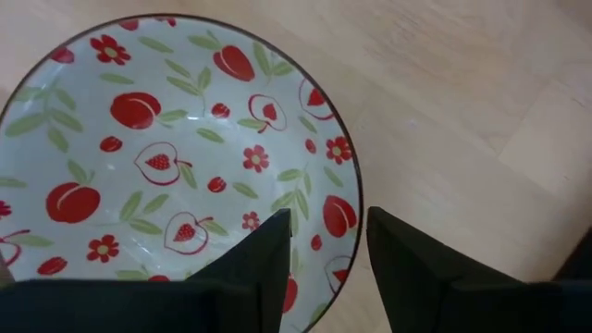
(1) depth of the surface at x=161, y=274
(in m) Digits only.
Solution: 0.131
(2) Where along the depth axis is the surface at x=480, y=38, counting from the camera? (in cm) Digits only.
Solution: 14.3
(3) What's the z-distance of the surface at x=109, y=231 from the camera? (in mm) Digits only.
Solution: 123
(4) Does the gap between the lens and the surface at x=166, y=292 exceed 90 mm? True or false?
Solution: false
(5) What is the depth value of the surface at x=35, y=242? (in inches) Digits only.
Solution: 4.1
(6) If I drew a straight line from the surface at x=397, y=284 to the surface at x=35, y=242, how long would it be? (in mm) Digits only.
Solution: 120
